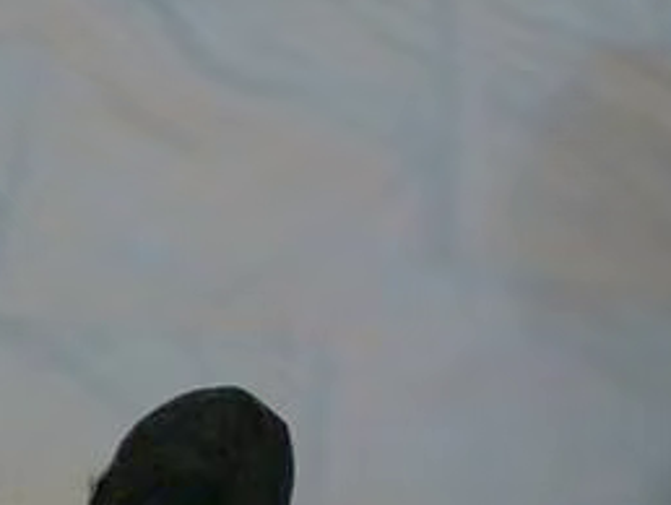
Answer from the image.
Input: Work out how far point [339, 61] is from the camera's viewpoint.
Output: Approximately 12.1 inches
Input: Work out how far point [368, 269] is from the camera's viewpoint.
Output: Approximately 10.7 inches
Input: Work out how far point [71, 365] is from the camera's viewpoint.
Output: Approximately 10.7 inches
Input: Work out how far point [336, 206] is from the camera's viewpoint.
Output: Approximately 11.1 inches
Input: Work out how far point [433, 300] is from the camera's viewpoint.
Output: Approximately 10.5 inches
Input: Work out how far point [607, 394] is from the camera's viewpoint.
Output: Approximately 10.0 inches
Input: Please report the distance between the lens and point [365, 344].
Output: Approximately 10.3 inches
